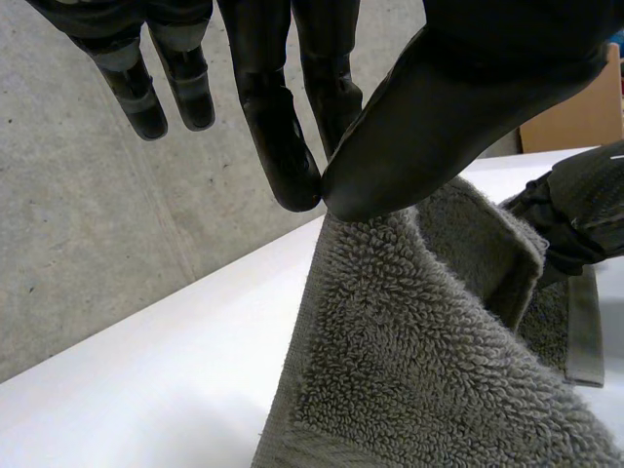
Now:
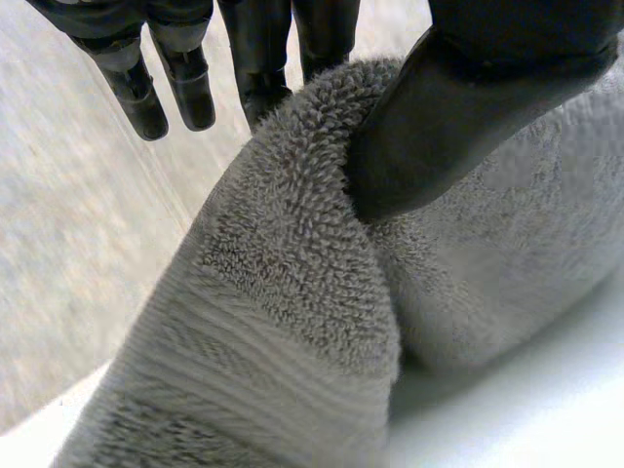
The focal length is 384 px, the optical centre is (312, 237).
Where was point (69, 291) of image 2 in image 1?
[31, 270]
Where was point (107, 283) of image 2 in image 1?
[73, 266]
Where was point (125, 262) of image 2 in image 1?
[94, 248]
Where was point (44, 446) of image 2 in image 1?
out of view
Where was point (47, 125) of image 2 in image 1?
[30, 97]
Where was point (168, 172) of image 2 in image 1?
[151, 161]
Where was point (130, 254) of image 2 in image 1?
[100, 240]
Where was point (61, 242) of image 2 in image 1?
[30, 219]
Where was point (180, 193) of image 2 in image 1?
[161, 185]
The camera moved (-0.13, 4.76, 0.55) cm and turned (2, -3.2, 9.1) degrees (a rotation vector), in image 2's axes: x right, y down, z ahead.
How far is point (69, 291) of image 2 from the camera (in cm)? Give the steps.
Same point in image 1: (31, 270)
Lens distortion: small
Without the rotation = (31, 270) rotated by (-2, 3.2, -9.1) degrees = (71, 323)
Disparity in y = 323 - 291 = 32 px
Pixels from centre = 323 - 237 = 86 px
Depth = (focal length * move down - pixels from centre * move ahead) / disparity = (384 * 4.76 - 86 * 0.55) / 32 = (1827.84 - 47.3) / 32 = 1780.54 / 32 = 55.6 cm
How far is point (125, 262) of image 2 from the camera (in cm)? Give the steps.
Same point in image 1: (94, 248)
Lens distortion: small
Without the rotation = (94, 248) rotated by (-2, 3.2, -9.1) degrees = (126, 293)
Disparity in y = 293 - 262 = 31 px
Pixels from centre = 293 - 237 = 56 px
Depth = (focal length * move down - pixels from centre * move ahead) / disparity = (384 * 4.76 - 56 * 0.55) / 31 = (1827.84 - 30.8) / 31 = 1797.04 / 31 = 58.0 cm
